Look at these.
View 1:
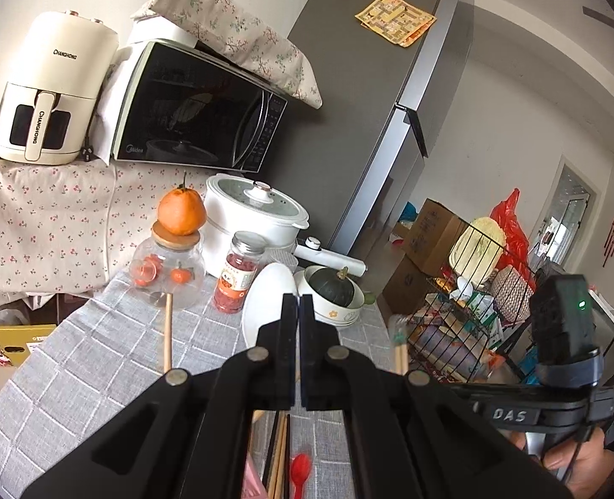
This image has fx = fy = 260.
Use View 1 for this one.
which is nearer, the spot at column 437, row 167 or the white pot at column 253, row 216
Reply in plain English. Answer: The white pot at column 253, row 216 is the nearer one.
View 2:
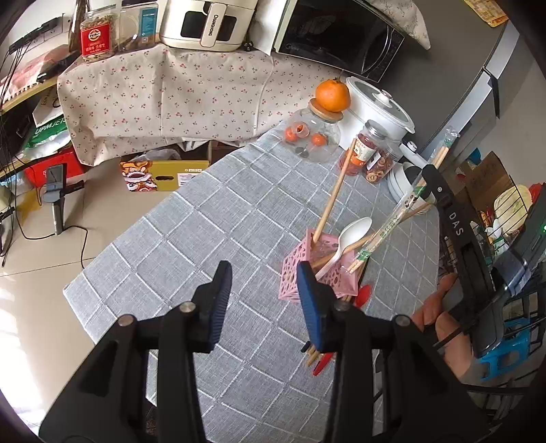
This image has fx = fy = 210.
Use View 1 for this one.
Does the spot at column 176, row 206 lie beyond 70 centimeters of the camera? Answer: No
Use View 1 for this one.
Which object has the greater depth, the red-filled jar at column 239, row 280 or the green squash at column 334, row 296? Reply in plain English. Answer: Looks like the green squash.
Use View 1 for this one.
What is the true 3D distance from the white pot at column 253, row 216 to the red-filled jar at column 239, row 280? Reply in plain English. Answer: Straight line: 11.6 centimeters.
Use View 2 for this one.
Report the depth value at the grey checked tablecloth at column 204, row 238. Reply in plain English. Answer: It's 31.3 centimeters away.
